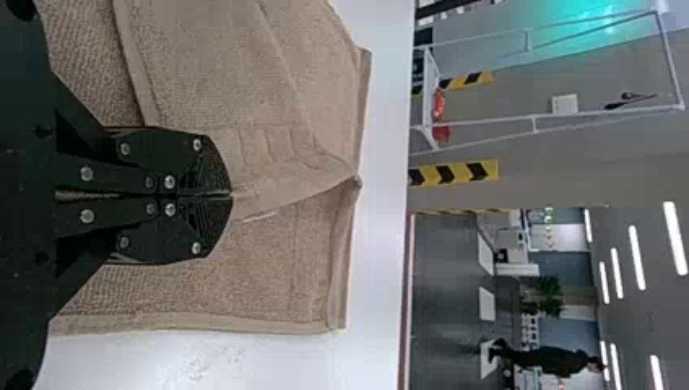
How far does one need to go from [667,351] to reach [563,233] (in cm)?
709.3

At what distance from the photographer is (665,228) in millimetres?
5393

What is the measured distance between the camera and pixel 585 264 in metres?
12.42

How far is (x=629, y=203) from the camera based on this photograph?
7.552 feet

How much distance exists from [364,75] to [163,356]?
0.35m

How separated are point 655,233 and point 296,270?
7.52 meters

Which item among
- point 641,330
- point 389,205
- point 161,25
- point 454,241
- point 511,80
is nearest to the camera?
point 161,25

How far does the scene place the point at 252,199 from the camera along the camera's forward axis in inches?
9.80

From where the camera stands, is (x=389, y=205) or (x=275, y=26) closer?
(x=275, y=26)

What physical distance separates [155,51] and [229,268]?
0.470 feet

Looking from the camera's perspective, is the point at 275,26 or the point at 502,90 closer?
the point at 275,26

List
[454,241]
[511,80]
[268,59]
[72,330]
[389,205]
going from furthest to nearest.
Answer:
[454,241], [511,80], [389,205], [268,59], [72,330]

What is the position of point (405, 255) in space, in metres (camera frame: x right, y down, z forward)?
(0.465, 0.522, 2.954)

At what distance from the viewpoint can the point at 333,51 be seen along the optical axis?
1.228ft

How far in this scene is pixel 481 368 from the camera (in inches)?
226.64

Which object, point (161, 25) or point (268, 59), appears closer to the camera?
point (161, 25)

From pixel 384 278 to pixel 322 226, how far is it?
0.590 ft

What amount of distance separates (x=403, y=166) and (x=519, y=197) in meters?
2.07

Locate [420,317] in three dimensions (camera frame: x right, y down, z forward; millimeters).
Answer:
(639, 1129, 3200)

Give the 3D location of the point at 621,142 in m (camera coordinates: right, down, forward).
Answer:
(1.354, -0.256, 1.742)

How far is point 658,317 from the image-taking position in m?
5.93

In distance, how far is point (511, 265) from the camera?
27.110ft

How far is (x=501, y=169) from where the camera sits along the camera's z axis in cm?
201.1
